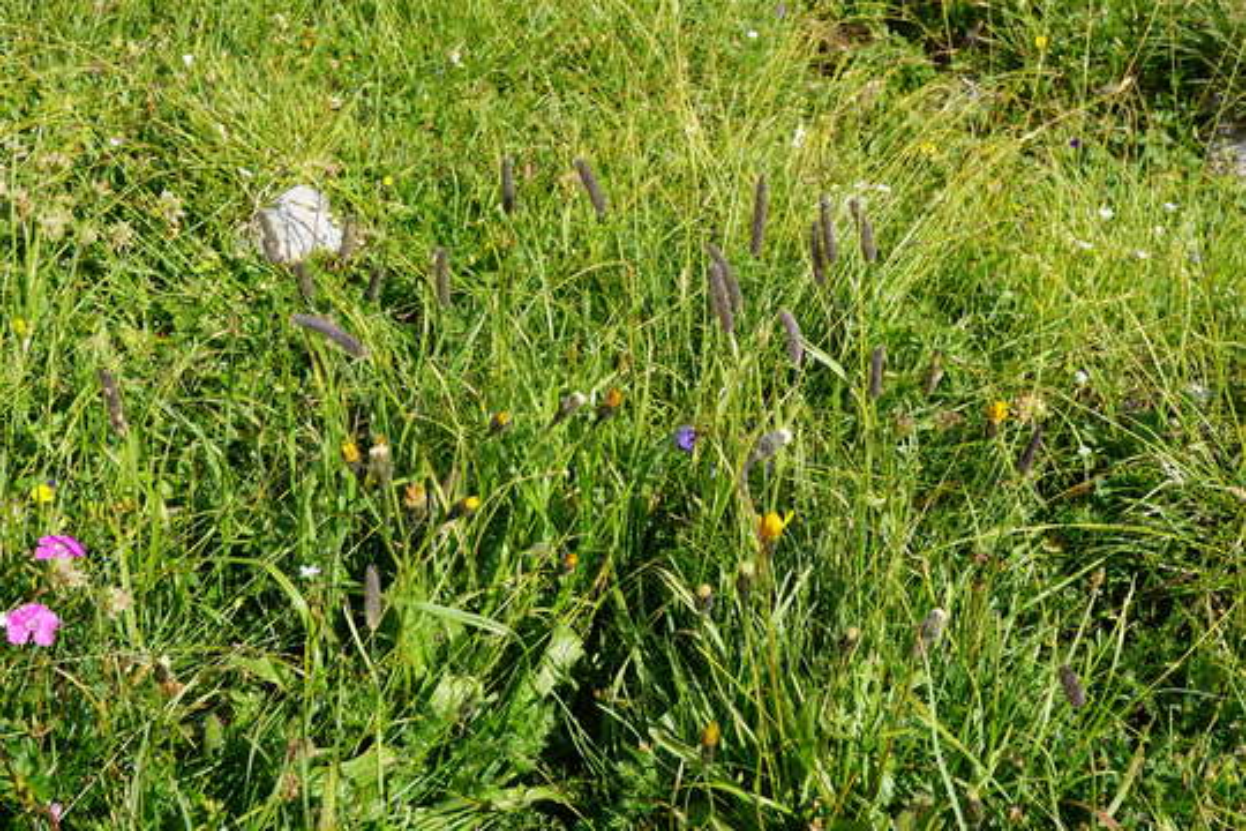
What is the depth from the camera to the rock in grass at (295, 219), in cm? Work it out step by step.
Edges: (257, 226), (343, 226)
Physical span parallel to the image plane ≈ 19.6 cm
Apparent span = 343 - 257 = 86 px
Focal length ≈ 1420 px
Depth = focal length * physical span / apparent span = 1420 * 19.6 / 86 = 323.6 cm
